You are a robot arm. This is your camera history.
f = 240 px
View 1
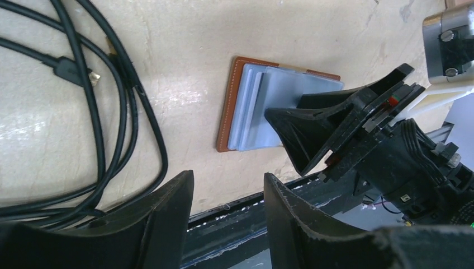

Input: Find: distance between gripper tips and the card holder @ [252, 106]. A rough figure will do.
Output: Approx. 12 cm
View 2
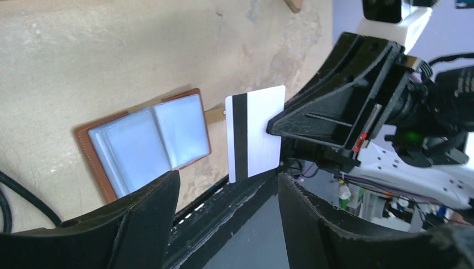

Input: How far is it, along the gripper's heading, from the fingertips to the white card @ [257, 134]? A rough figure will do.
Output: Approx. 6 cm
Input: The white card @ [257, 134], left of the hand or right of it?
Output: Right
